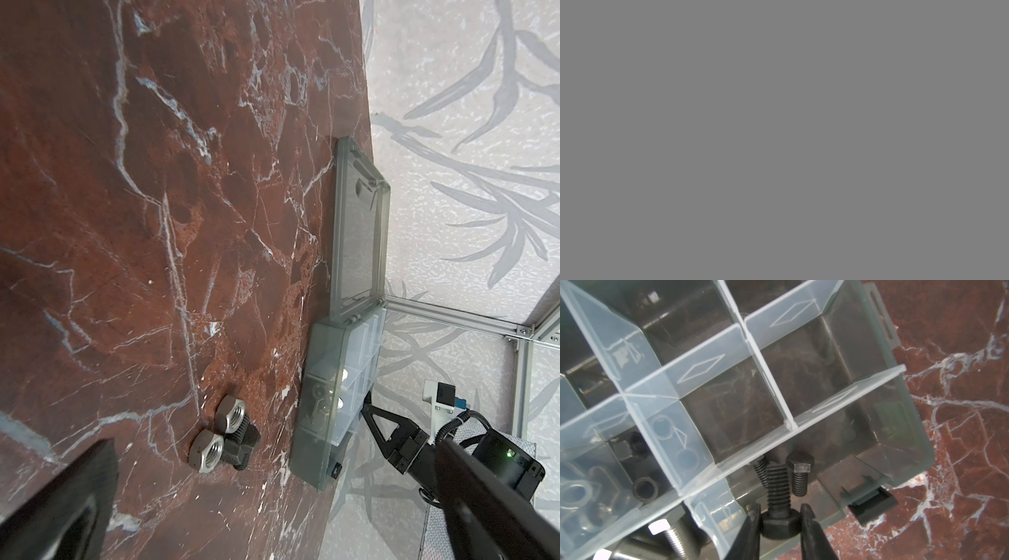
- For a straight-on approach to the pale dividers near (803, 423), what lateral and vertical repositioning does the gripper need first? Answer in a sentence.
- Before approaching the pale dividers near (803, 423), the arm must first move 0.6 inches right and 1.7 inches up.
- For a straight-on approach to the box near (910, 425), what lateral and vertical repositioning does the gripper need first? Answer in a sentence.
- Before approaching the box near (910, 425), the arm must first move 3.7 inches right and 1.4 inches up.
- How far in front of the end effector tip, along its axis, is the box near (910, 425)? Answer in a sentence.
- In the pointing direction, the distance still to close between the jaws and the box near (910, 425) is 1.4 inches.
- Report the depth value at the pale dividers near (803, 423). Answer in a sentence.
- The photo places the pale dividers near (803, 423) at a depth of 3.7 inches.
